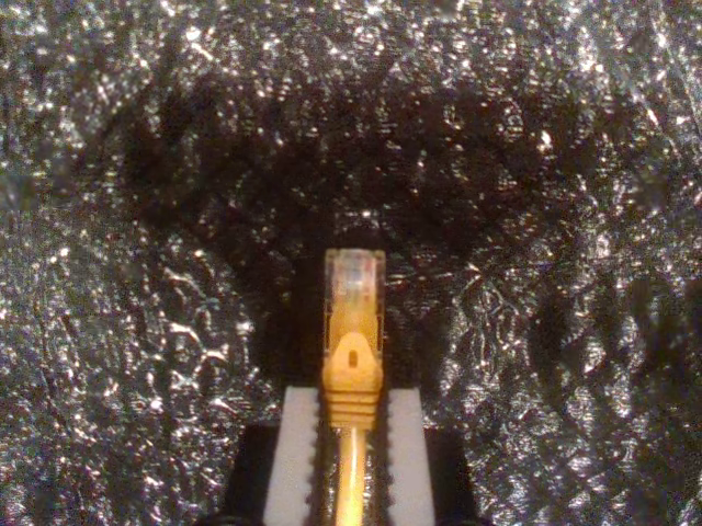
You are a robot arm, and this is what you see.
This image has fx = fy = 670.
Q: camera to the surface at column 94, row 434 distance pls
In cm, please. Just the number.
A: 14.8
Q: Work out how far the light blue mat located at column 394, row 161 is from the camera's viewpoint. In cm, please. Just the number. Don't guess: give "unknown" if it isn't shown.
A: unknown
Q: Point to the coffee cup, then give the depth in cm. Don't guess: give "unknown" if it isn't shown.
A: unknown
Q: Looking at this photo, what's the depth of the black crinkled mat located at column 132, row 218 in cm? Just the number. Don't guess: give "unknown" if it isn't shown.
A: 13.1
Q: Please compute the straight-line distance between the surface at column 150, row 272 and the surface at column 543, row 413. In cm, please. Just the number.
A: 9.3
